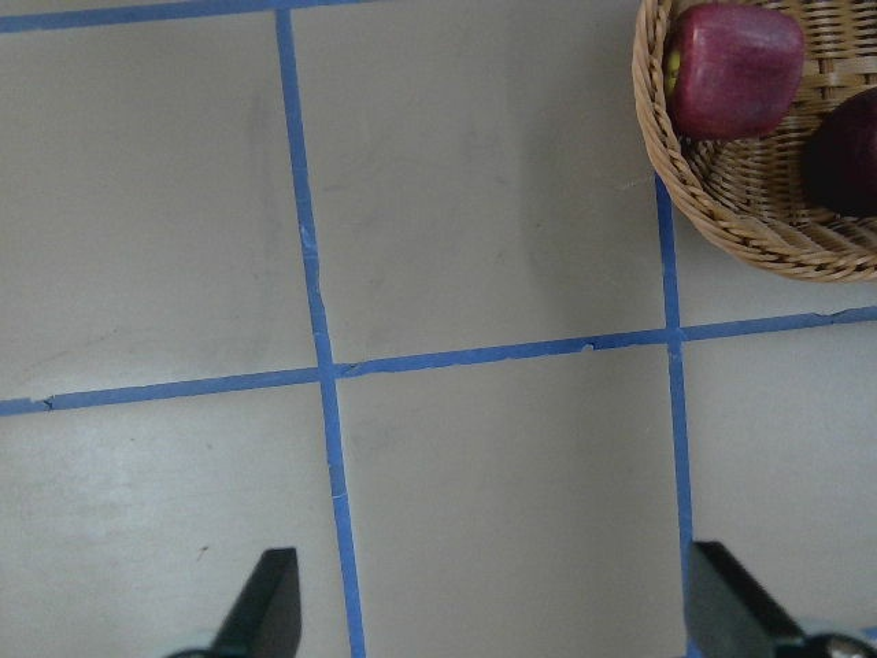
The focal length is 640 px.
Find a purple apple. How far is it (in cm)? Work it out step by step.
Location: (735, 55)
Edges: (665, 71), (800, 71)
Apparent size = 800 − 665 = 135 px
Physical size ≈ 7.1 cm
Depth = focal length × physical size ÷ apparent size = 640 × 7.1 ÷ 135 = 33.7 cm
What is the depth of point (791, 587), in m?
0.46
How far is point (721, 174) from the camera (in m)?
0.42
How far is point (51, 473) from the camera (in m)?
0.41
